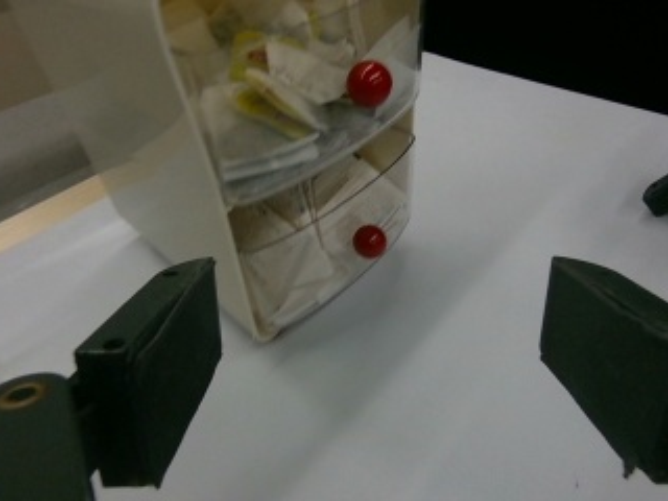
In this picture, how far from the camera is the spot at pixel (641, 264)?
Roughly 281 mm.
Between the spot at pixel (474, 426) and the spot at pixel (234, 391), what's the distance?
Roughly 121 mm.
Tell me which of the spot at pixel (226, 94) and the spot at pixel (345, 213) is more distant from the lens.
The spot at pixel (345, 213).
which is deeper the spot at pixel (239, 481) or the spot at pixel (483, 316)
The spot at pixel (483, 316).
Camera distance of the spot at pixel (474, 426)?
Roughly 212 mm.
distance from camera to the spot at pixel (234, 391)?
Roughly 235 mm.
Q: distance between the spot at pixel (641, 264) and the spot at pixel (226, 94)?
Roughly 271 mm.
